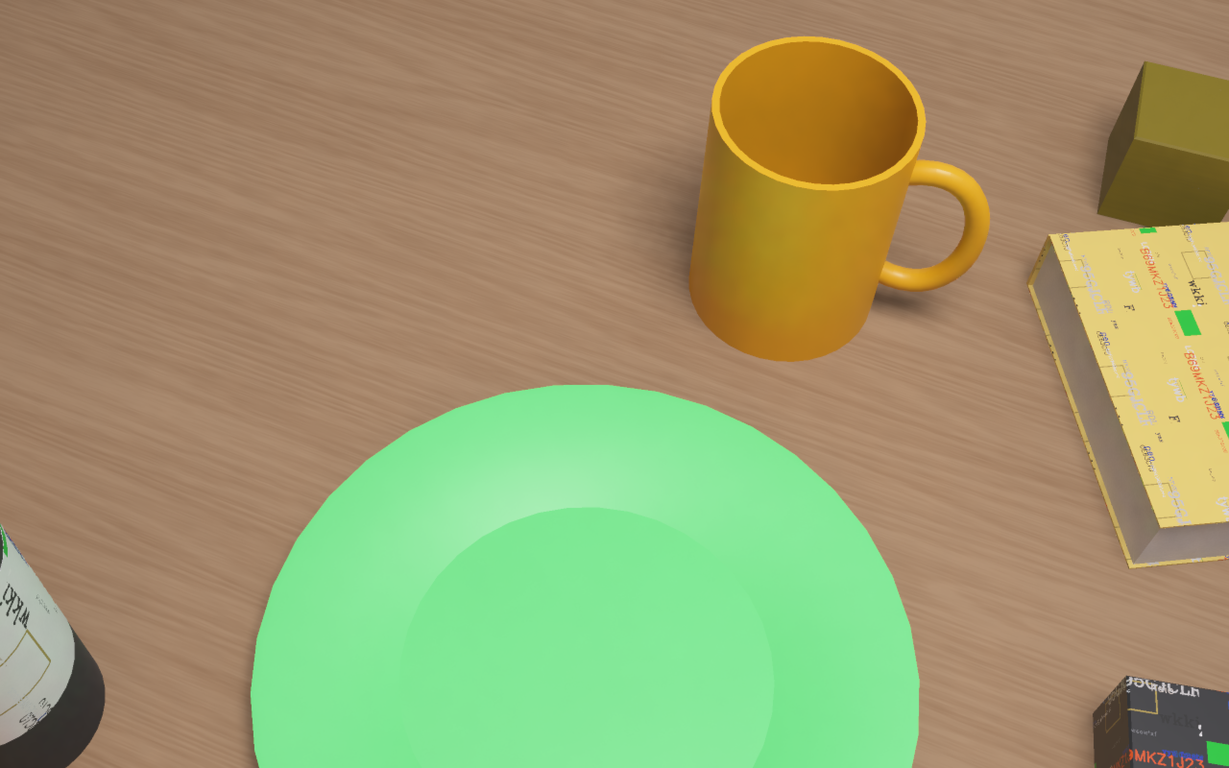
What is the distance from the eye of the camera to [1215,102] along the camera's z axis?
0.635m

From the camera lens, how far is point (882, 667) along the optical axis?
51.6cm

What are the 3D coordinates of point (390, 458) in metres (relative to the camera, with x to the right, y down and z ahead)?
(-0.090, 0.030, 0.557)

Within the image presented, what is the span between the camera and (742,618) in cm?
53.6

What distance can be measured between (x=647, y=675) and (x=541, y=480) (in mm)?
91

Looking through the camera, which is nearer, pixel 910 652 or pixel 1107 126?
pixel 910 652

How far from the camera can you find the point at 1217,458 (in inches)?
21.55

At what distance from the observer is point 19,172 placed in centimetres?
65.5

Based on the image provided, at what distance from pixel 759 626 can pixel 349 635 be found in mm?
156

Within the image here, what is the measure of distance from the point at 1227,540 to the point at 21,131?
22.47 inches

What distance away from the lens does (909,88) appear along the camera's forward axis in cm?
54.9

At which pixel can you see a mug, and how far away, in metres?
(807, 238), 0.540 metres

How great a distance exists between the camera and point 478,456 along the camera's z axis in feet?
1.847

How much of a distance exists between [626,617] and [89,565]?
210mm

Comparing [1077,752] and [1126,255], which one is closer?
[1077,752]

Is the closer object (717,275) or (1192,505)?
(1192,505)

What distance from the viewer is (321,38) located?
71.2 cm

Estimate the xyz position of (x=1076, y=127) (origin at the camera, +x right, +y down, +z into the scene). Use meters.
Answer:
(0.231, -0.128, 0.696)
